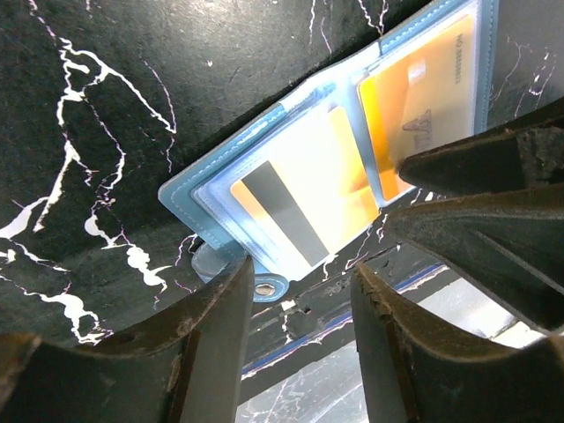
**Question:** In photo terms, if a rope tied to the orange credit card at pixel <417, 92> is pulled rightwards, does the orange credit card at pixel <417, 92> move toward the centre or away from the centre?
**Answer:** away from the centre

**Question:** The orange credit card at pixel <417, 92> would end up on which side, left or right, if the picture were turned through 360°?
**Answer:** right

